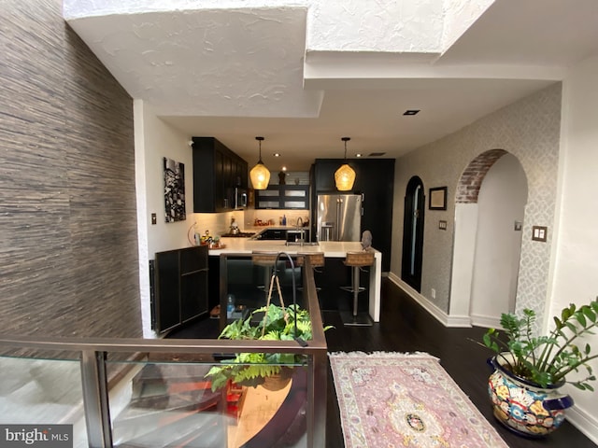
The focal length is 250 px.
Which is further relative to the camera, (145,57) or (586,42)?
(145,57)

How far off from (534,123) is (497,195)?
1.18 meters

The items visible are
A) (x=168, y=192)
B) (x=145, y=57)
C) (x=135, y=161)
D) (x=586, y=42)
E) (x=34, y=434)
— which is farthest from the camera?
(x=168, y=192)

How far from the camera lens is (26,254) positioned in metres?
1.51

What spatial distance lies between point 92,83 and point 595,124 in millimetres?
3673

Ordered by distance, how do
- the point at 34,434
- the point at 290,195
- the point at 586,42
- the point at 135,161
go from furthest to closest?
the point at 290,195 → the point at 135,161 → the point at 586,42 → the point at 34,434

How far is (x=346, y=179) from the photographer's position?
12.6 ft

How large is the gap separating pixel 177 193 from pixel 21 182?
5.80 feet

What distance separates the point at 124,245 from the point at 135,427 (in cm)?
182

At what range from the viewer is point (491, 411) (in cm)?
194

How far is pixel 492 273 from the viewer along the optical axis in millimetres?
3246

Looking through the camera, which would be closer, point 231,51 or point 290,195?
point 231,51

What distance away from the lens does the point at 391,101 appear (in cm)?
237

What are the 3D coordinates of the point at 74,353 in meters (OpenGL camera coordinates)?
(-0.80, -0.46, -0.90)

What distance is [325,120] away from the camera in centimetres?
295

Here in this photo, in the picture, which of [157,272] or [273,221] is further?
[273,221]

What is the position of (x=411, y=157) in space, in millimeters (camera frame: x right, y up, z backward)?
(2022, 1200, -4562)

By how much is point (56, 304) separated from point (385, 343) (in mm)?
2950

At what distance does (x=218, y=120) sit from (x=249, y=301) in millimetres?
2351

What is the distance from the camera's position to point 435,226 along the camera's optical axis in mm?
3727

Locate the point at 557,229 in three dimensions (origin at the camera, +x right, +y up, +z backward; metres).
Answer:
(2.01, -0.04, -1.97)

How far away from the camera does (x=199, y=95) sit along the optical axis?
8.04 ft

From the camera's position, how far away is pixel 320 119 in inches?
115
